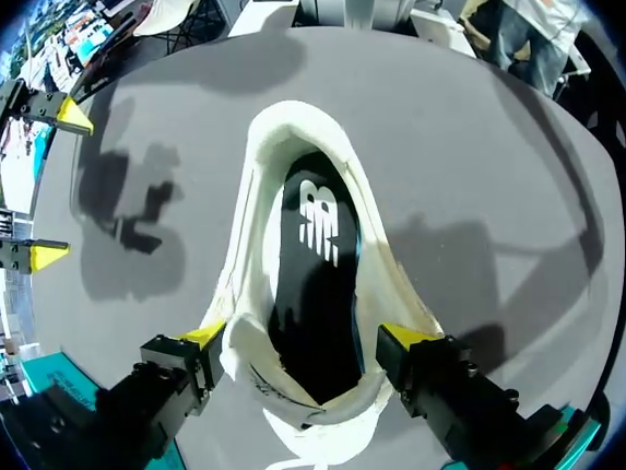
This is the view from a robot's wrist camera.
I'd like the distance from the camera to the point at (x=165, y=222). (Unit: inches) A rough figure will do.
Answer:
About 9 inches
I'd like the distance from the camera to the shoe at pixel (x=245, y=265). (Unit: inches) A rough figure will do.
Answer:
About 5 inches
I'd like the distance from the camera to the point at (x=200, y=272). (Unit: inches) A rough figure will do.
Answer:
About 8 inches
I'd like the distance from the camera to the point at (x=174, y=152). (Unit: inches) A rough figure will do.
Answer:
About 9 inches
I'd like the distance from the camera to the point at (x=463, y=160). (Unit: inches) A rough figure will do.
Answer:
About 8 inches
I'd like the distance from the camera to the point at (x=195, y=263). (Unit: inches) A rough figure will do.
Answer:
About 8 inches
